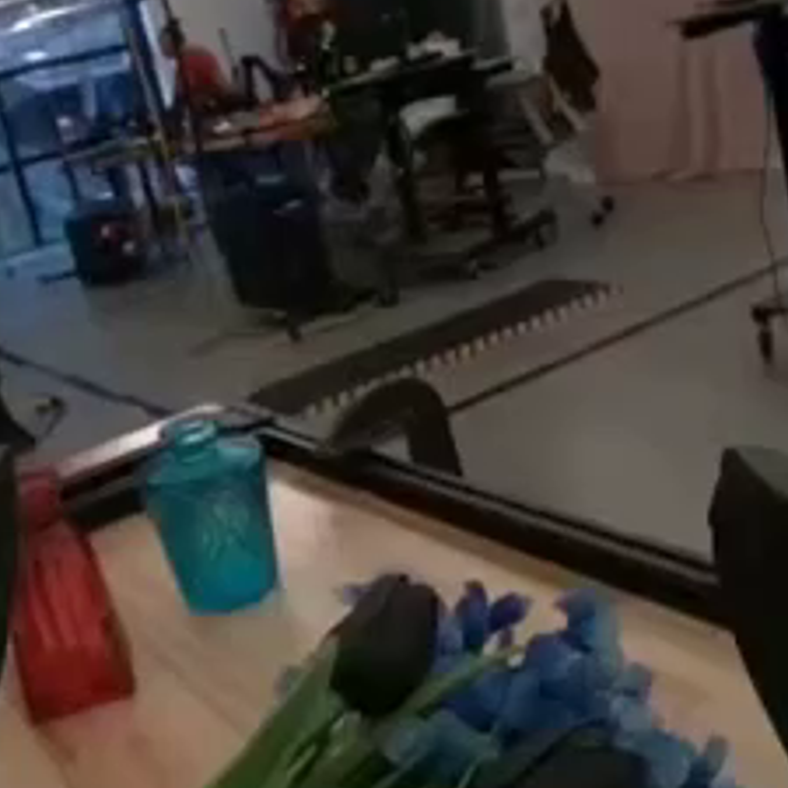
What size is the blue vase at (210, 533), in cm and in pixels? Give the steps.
Actual size ≈ 10.2 cm
Opposite edges: (197, 417), (220, 612)
Apparent size = √((220 - 197)² + (612 - 417)²) = 196 px
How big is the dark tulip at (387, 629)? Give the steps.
Actual size ≈ 4.6 cm
Opposite edges: (375, 717), (395, 574)
Apparent size = √((395 - 375)² + (717 - 574)²) = 144 px
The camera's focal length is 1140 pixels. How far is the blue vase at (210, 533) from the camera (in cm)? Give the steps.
Depth = focal length × actual size / apparent size = 1140 × 10.2 / 196 = 59.3 cm
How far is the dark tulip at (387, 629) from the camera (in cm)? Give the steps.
Depth = focal length × actual size / apparent size = 1140 × 4.6 / 144 = 36.4 cm
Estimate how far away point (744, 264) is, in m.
3.99
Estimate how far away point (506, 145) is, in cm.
539.8
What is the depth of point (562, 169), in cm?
556.7
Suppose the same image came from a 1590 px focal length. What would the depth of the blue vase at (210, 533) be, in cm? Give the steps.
Depth = focal length × actual size / apparent size = 1590 × 10.2 / 196 = 82.7 cm
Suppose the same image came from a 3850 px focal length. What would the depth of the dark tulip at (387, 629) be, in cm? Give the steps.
Depth = focal length × actual size / apparent size = 3850 × 4.6 / 144 = 123.0 cm
